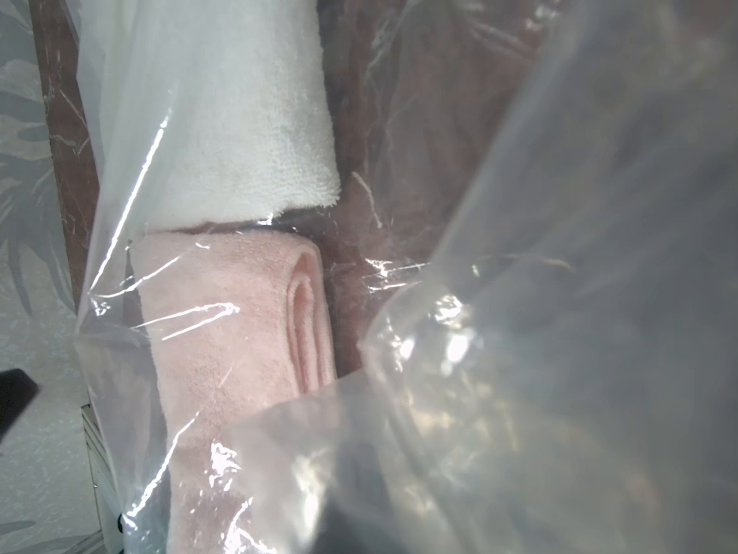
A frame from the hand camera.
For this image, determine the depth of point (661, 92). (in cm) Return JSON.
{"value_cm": 8.4}
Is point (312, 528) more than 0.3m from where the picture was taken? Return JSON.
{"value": false}
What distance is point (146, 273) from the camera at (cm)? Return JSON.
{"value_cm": 19.7}
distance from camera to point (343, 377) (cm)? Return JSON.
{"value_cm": 16.4}
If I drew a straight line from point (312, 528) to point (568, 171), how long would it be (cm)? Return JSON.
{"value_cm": 20.2}
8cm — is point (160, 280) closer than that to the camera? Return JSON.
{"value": false}
